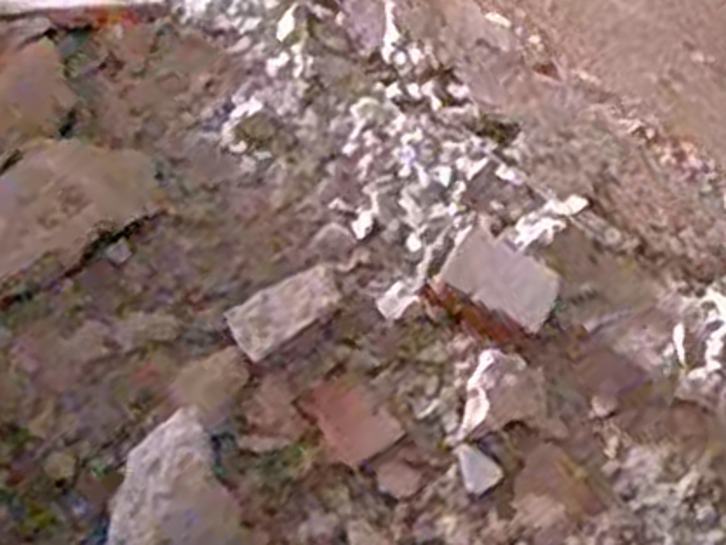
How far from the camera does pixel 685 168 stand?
0.57 metres

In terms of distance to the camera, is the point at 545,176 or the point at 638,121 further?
the point at 545,176

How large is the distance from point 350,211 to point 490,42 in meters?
0.16

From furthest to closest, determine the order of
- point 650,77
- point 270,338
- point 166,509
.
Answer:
point 270,338 > point 166,509 > point 650,77

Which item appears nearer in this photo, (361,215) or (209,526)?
(209,526)

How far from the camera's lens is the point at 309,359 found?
27.53 inches

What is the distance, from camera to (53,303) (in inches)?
27.73

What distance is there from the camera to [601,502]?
672mm

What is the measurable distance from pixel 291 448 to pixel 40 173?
211mm

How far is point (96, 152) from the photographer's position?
2.331 ft

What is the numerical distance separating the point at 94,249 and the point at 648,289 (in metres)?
0.33

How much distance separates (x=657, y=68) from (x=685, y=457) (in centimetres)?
25.4

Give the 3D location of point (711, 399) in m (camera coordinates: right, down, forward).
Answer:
(0.201, 0.074, 0.684)

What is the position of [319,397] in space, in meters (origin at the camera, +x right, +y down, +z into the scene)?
(-0.025, 0.072, 0.693)

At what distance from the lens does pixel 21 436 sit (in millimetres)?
688

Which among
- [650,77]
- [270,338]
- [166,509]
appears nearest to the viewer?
[650,77]

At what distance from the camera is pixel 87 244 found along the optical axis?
0.69 metres

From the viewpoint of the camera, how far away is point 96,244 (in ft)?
2.33

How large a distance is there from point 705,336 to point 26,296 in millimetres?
396

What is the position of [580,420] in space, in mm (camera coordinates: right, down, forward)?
(126, 86, 689)

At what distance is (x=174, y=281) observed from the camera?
0.71m

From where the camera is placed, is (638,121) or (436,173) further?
(436,173)

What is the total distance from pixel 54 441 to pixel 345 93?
26.8 cm
